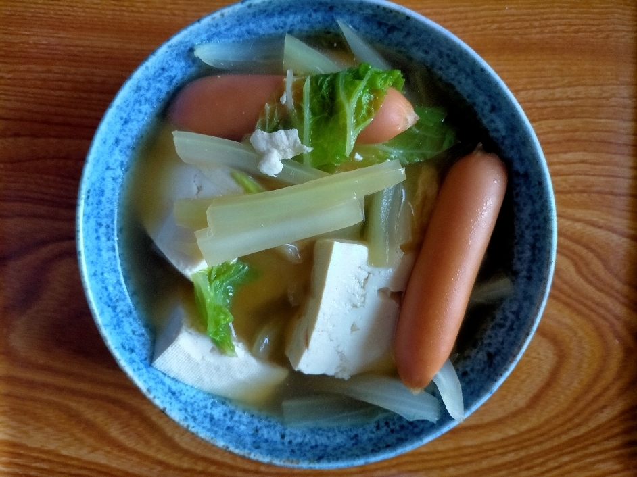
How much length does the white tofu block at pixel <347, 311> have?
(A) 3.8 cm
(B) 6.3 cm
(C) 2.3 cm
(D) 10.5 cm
(A) 3.8 cm
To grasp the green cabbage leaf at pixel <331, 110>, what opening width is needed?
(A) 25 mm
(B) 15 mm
(A) 25 mm
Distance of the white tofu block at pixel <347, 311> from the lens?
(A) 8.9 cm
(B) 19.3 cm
(B) 19.3 cm
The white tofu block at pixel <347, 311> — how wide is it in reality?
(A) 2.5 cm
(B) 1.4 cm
(A) 2.5 cm
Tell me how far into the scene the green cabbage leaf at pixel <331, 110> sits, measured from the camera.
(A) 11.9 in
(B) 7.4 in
(B) 7.4 in
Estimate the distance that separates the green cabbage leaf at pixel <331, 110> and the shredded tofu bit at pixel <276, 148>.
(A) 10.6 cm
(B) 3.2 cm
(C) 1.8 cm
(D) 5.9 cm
(C) 1.8 cm
